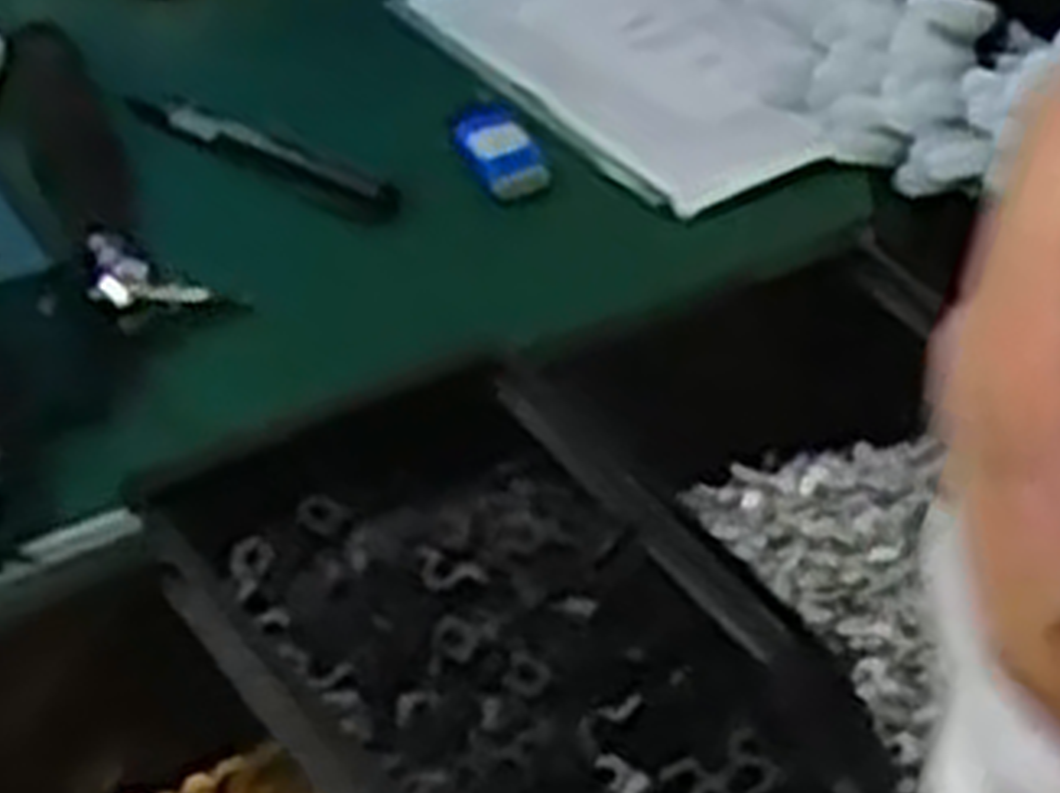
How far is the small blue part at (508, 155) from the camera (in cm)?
81.5
